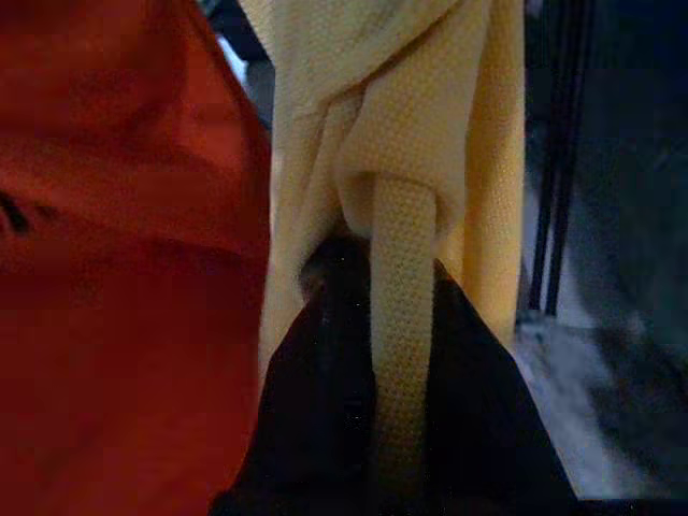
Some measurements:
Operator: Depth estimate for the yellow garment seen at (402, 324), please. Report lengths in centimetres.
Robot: 6.1
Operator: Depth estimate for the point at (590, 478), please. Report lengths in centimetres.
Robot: 60.7
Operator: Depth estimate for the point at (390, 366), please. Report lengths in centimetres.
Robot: 6.0
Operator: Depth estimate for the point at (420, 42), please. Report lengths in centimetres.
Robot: 6.1
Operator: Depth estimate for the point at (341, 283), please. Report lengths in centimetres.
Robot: 6.7
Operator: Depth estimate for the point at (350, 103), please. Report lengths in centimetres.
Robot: 7.0
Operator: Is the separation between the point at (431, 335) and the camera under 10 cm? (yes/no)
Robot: Yes.
